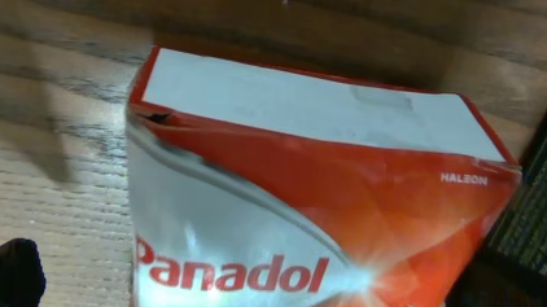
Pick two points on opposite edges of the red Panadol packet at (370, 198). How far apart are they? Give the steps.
Real span ≈ 6.7 cm
Edge pixels: (130, 193), (505, 201)
Apparent span = √((505 - 130)² + (201 - 193)²) = 375 px
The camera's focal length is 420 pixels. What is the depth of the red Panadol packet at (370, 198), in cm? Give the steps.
Distance from the camera = focal length × real span / apparent span = 420 × 6.7 / 375 = 7.5 cm
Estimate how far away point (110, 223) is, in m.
0.12
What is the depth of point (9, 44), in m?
0.09
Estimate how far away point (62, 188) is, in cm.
11.2
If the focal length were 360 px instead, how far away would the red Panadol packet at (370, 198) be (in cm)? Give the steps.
Distance from the camera = focal length × real span / apparent span = 360 × 6.7 / 375 = 6.4 cm
